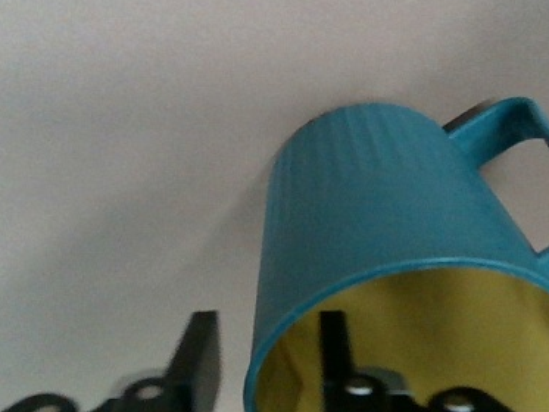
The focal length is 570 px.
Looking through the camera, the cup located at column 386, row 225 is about 140 millimeters away.
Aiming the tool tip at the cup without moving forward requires 30 millimeters right and 39 millimeters up.
